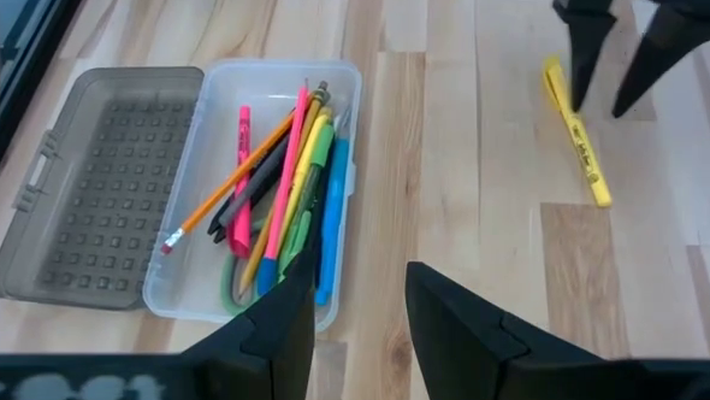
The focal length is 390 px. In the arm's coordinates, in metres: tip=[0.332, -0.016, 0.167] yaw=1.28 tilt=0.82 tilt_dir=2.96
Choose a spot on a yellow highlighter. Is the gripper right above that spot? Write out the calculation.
Yellow highlighter: at (555, 74)
Spot straight below the gripper: (375, 358)
Error right in the image: about 0.163 m
Error up in the image: about 0.217 m
Image right, in the arm's axes = (cos(yaw), sin(yaw)) = (cos(1.28), sin(1.28)) = (0.287, 0.958)
Image up, in the arm's axes = (-sin(yaw), cos(yaw)) = (-0.958, 0.287)
Move = error right * image right + error up * image up = 0.163 * (0.287, 0.958) + 0.217 * (-0.958, 0.287) = (-0.161, 0.218) m
Goal = tip + move = (0.332, -0.016) + (-0.161, 0.218) = (0.171, 0.202) m
Distance to move = sqrt((-0.161)^2 + 0.218^2) = 0.271 m
Lined up (within 0.02 m)? 0.271 >= 0.02, so no
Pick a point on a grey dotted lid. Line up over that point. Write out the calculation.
Grey dotted lid: at (76, 251)
Spot straight below the gripper: (375, 358)
Error right in the image: about -0.242 m
Error up in the image: about 0.087 m
Image right, in the arm's axes = (cos(yaw), sin(yaw)) = (cos(1.28), sin(1.28)) = (0.287, 0.958)
Image up, in the arm's axes = (-sin(yaw), cos(yaw)) = (-0.958, 0.287)
Move = error right * image right + error up * image up = -0.242 * (0.287, 0.958) + 0.087 * (-0.958, 0.287) = (-0.153, -0.207) m
Goal = tip + move = (0.332, -0.016) + (-0.153, -0.207) = (0.179, -0.223) m
Distance to move = sqrt((-0.153)^2 + (-0.207)^2) = 0.257 m
Lined up before the move (within 0.02 m)? 0.257 >= 0.02, so no
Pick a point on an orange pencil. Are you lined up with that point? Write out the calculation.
Orange pencil: at (276, 134)
Spot straight below the gripper: (375, 358)
Error right in the image: about -0.069 m
Error up in the image: about 0.167 m
Image right, in the arm's axes = (cos(yaw), sin(yaw)) = (cos(1.28), sin(1.28)) = (0.287, 0.958)
Image up, in the arm's axes = (-sin(yaw), cos(yaw)) = (-0.958, 0.287)
Move = error right * image right + error up * image up = -0.069 * (0.287, 0.958) + 0.167 * (-0.958, 0.287) = (-0.180, -0.018) m
Goal = tip + move = (0.332, -0.016) + (-0.180, -0.018) = (0.152, -0.034) m
Distance to move = sqrt((-0.180)^2 + (-0.018)^2) = 0.181 m
Lined up (within 0.02 m)? 0.181 >= 0.02, so no
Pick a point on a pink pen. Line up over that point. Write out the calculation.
Pink pen: at (238, 230)
Spot straight below the gripper: (375, 358)
Error right in the image: about -0.093 m
Error up in the image: about 0.086 m
Image right, in the arm's axes = (cos(yaw), sin(yaw)) = (cos(1.28), sin(1.28)) = (0.287, 0.958)
Image up, in the arm's axes = (-sin(yaw), cos(yaw)) = (-0.958, 0.287)
Move = error right * image right + error up * image up = -0.093 * (0.287, 0.958) + 0.086 * (-0.958, 0.287) = (-0.109, -0.064) m
Goal = tip + move = (0.332, -0.016) + (-0.109, -0.064) = (0.223, -0.080) m
Distance to move = sqrt((-0.109)^2 + (-0.064)^2) = 0.126 m
Lined up before the move (within 0.02 m)? 0.126 >= 0.02, so no
